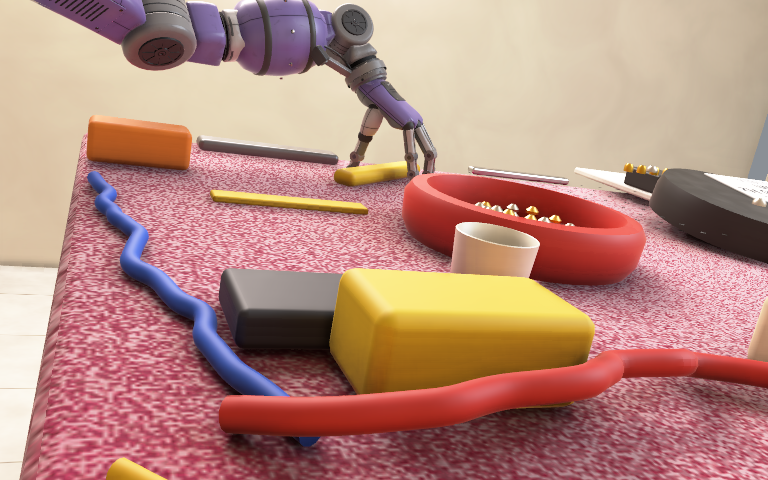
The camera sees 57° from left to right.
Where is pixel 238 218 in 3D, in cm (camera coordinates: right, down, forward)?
(-14.8, -2.2, 71.7)

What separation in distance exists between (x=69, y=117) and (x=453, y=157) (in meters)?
1.511

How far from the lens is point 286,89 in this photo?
2.693 metres

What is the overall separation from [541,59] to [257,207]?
2.517 m

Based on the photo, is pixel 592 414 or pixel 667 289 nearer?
pixel 592 414

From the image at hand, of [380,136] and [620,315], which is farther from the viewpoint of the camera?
[380,136]

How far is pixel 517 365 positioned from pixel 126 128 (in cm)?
62.2

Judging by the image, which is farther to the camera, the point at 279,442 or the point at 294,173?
the point at 294,173

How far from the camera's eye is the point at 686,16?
3232 mm

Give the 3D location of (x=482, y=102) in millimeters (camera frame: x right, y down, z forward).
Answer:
(420, -586, 3001)

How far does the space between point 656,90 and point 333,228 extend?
116.49 inches

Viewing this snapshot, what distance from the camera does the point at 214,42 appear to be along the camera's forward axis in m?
0.943

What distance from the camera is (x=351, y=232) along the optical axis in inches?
29.24

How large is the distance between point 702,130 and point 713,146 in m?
0.121

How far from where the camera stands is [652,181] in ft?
4.177

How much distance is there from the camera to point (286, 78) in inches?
105.53

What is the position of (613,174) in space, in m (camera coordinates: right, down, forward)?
(0.480, -0.137, 1.473)

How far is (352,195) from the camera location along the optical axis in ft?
3.045

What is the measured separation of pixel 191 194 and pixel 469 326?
48.8cm

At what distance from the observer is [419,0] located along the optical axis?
277.0 centimetres

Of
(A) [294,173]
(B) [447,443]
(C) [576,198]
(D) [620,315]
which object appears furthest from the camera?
(A) [294,173]

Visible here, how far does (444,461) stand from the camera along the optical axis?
34.7cm

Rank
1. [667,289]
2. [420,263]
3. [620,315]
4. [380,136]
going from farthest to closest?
1. [380,136]
2. [667,289]
3. [420,263]
4. [620,315]
